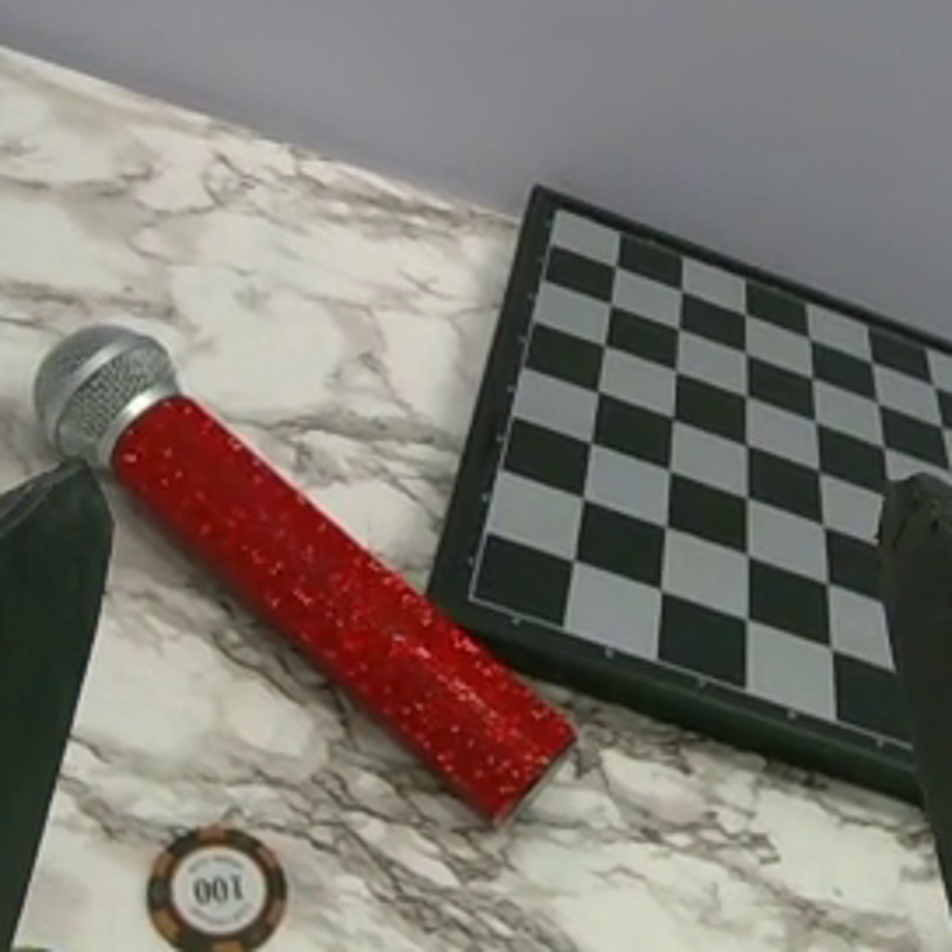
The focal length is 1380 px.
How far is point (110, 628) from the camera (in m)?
0.450
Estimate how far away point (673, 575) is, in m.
0.532
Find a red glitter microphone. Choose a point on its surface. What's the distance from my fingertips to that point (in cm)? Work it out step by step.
Where the fingertips would meet: pixel (486, 512), depth ~ 14.9 cm
Red glitter microphone: pixel (110, 407), depth ~ 47.3 cm
Forward = object depth - fingertip depth = 47.3 - 14.9 = 32.4 cm
Right of the fingertips ~ -14.4 cm
Down from the fingertips ~ 0.5 cm
Straight-line distance = sqrt(forward**2 + right**2 + down**2) = sqrt(32.4**2 + (-14.4)**2 + 0.5**2) = 35.5 cm
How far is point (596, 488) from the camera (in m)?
0.557
